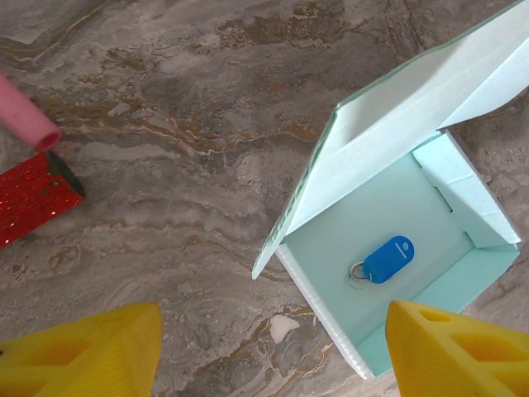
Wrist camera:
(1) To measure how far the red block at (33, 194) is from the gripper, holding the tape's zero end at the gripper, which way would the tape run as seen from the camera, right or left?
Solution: left
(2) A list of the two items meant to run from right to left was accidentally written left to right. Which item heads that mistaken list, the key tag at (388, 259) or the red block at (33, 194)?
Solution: the red block
